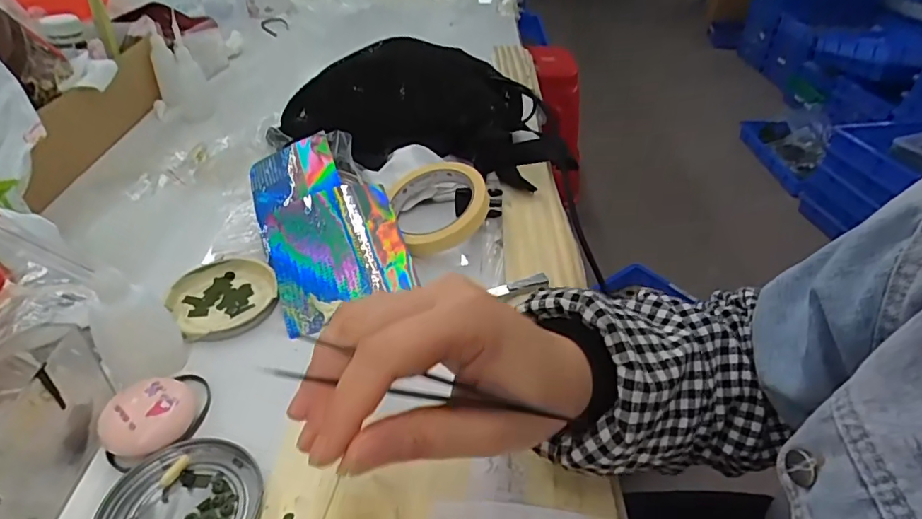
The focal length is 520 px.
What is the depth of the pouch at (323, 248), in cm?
42.9
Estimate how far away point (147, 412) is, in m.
0.294
